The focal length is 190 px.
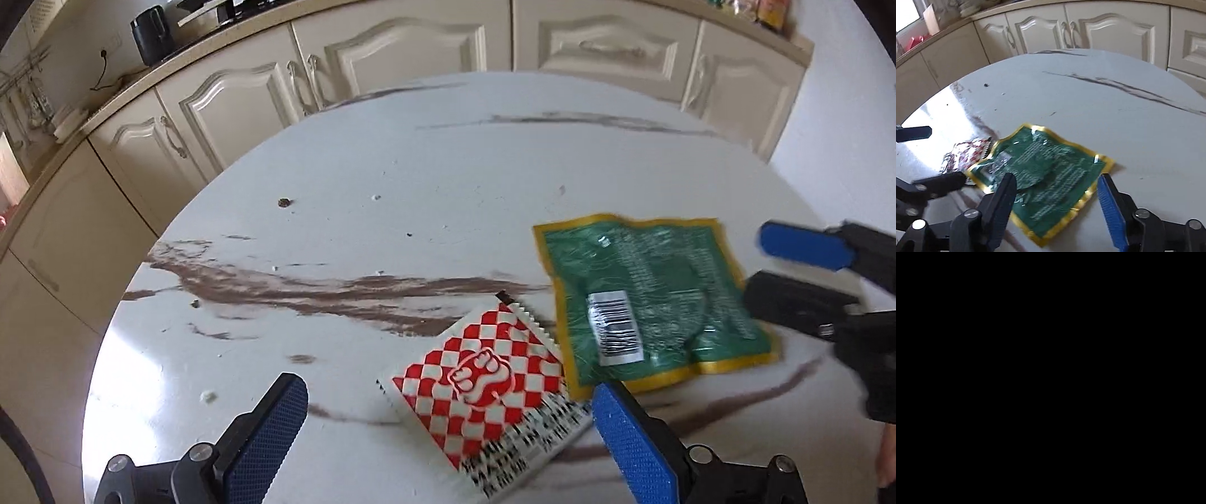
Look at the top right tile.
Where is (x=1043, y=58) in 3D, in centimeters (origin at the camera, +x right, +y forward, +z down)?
(-1.5, 34.6, -12.8)

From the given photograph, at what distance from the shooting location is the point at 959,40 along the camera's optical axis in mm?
1091

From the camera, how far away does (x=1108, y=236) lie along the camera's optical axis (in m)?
0.11

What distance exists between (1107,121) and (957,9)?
190.3cm

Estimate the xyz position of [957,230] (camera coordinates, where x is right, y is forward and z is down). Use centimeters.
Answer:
(-3.8, 6.1, 4.2)

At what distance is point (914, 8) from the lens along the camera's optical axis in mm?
1153

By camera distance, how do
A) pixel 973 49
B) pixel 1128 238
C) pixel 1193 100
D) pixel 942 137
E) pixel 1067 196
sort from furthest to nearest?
1. pixel 973 49
2. pixel 942 137
3. pixel 1193 100
4. pixel 1067 196
5. pixel 1128 238

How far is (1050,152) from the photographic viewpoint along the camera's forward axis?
0.587 ft

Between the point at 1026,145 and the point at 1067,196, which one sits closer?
the point at 1067,196

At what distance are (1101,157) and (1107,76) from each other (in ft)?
0.46

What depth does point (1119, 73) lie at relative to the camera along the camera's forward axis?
0.836ft

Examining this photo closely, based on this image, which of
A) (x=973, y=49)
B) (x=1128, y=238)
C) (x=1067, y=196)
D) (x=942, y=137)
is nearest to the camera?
(x=1128, y=238)

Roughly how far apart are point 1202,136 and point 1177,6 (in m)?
0.48

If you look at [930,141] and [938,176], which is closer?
[938,176]

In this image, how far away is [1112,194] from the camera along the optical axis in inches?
3.48

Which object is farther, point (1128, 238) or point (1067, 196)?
point (1067, 196)

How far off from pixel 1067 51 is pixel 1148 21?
1.185 ft

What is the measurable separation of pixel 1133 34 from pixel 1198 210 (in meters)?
0.61

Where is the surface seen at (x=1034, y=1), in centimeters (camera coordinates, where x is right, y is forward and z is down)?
(-7.4, 70.0, -55.0)

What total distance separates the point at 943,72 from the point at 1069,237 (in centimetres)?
130.1

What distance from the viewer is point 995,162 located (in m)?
0.18

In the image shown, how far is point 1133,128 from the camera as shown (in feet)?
0.58

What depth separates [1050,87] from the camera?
10.45 inches
